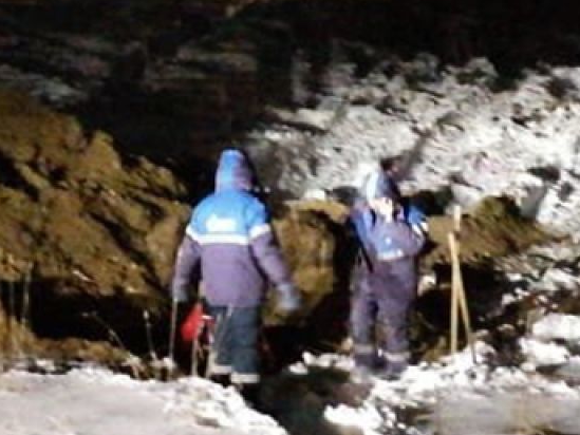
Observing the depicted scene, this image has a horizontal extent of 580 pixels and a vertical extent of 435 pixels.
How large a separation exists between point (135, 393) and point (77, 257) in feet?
10.5

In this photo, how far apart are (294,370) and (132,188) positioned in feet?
10.5

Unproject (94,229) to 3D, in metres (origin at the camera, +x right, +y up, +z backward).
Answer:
(-1.32, -0.08, -11.98)

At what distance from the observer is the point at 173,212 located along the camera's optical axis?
41.1 ft

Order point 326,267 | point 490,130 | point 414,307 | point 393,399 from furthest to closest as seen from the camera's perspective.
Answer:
1. point 490,130
2. point 326,267
3. point 414,307
4. point 393,399

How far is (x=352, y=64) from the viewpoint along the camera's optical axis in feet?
63.2

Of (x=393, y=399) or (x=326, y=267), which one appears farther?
(x=326, y=267)

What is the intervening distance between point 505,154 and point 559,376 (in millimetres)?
6616

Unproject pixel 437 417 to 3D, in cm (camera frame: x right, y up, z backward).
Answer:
(69, -93, -831)

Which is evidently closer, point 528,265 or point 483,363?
point 483,363

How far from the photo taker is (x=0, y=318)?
1014 cm

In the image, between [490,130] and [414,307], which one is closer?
[414,307]

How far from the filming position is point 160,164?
14332 millimetres

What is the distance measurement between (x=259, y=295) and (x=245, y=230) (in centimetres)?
34

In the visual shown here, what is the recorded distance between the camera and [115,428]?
26.4 feet

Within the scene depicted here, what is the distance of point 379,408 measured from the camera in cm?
851

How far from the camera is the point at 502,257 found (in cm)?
1314

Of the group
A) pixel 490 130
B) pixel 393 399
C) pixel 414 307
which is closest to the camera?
pixel 393 399

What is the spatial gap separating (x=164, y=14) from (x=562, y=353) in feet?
49.3

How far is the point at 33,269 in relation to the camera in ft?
37.4

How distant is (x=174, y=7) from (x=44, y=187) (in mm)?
12518

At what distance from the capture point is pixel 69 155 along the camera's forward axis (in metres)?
12.9

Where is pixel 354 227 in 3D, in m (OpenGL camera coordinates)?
(0.36, -0.06, -9.93)
